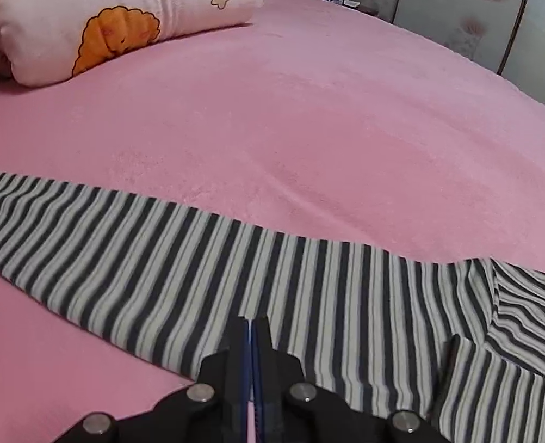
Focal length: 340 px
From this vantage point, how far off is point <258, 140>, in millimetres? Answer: It's about 373 millimetres away.
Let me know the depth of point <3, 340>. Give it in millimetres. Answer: I'd say 172 millimetres.
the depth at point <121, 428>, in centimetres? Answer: Somewhere near 6.2 centimetres.
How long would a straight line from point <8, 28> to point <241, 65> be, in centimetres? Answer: They're about 39.6 centimetres apart.
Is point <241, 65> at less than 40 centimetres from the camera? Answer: no
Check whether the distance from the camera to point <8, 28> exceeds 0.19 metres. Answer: yes
